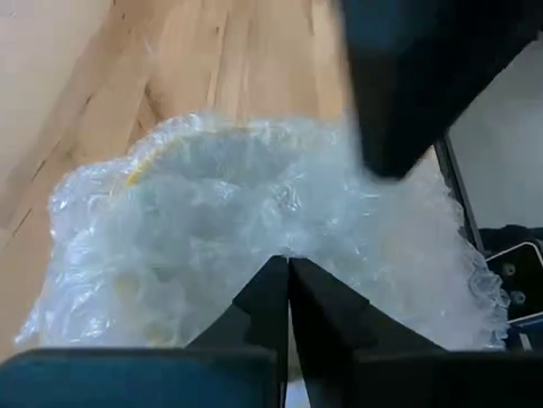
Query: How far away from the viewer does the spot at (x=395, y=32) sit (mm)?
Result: The depth is 76 mm.
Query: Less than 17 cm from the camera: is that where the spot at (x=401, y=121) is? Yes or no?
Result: Yes.
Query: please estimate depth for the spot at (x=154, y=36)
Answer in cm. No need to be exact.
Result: Depth: 28 cm.
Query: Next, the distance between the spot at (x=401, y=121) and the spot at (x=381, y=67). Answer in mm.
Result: Around 15 mm, point to point.
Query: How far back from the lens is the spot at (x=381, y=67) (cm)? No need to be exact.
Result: It's roughly 8 cm from the lens.
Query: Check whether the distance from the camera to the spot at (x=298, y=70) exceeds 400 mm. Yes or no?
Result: No.
